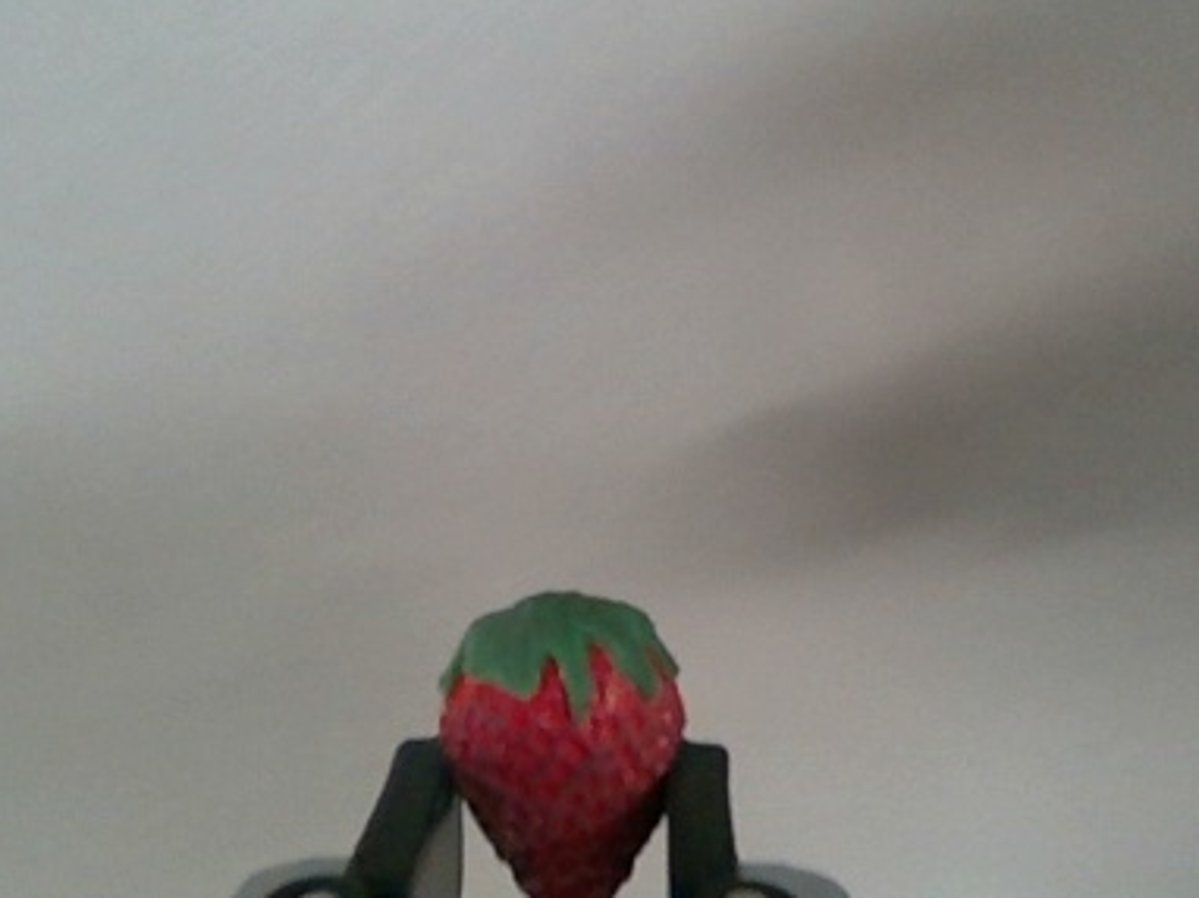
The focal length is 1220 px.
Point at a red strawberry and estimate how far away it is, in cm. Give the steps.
Location: (560, 726)
Endpoints: (496, 612), (642, 846)
Apparent size = √((642 − 496)² + (846 − 612)²) = 276 px
Actual size ≈ 3.4 cm
Distance from the camera = focal length × actual size / apparent size = 1220 × 3.4 / 276 = 15.0 cm
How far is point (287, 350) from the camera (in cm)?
26.1
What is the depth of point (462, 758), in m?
0.147
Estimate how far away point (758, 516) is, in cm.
26.0
